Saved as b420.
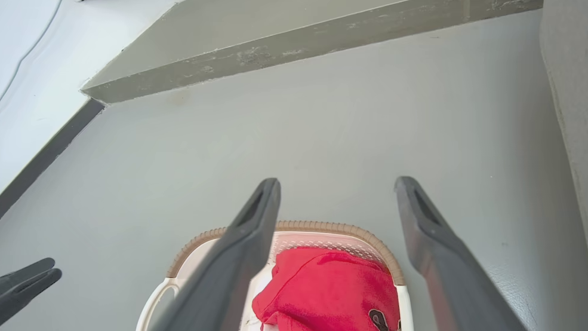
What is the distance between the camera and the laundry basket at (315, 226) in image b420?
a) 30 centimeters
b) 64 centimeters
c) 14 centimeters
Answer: a
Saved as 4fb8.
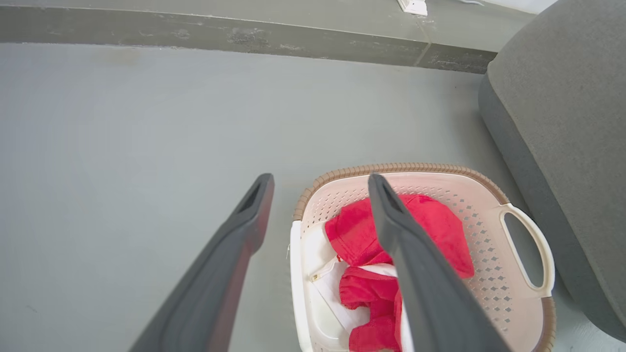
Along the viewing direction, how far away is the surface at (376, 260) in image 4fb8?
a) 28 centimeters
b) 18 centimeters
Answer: a
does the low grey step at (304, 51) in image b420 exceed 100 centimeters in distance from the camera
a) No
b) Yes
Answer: a
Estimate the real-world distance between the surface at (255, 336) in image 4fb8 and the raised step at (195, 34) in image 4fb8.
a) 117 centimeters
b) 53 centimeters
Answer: b
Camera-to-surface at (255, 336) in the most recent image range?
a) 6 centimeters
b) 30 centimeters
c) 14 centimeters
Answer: b
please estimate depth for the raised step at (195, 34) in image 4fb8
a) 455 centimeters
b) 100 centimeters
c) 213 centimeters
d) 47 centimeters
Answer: d
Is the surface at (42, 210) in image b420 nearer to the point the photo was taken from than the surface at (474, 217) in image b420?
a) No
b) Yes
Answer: a
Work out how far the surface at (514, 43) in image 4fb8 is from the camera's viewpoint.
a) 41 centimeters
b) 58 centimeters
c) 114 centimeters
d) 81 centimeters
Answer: a
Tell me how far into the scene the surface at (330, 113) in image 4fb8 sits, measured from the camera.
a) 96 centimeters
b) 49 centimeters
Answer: b
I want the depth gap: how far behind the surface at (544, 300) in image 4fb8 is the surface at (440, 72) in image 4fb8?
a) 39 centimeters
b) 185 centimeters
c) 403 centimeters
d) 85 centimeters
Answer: a
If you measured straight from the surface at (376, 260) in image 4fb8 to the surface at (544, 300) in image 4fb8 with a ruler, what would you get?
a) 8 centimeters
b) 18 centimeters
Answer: b
